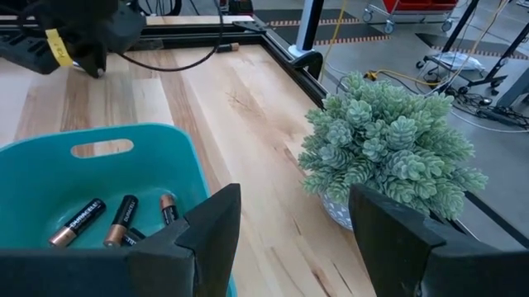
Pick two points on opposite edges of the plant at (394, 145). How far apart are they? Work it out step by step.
Actual size ≈ 12.3 cm
Opposite edges: (314, 131), (466, 158)
Apparent size = sqrt((466 - 314)^2 + (158 - 131)^2) = 154 px
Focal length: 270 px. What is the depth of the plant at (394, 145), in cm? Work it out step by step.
Distance from the camera = focal length * actual size / apparent size = 270 * 12.3 / 154 = 21.6 cm
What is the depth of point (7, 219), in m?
0.193
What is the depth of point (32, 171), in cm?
21.2
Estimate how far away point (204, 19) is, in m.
0.636
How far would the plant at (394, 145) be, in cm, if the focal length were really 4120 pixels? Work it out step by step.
Distance from the camera = focal length * actual size / apparent size = 4120 * 12.3 / 154 = 329.1 cm
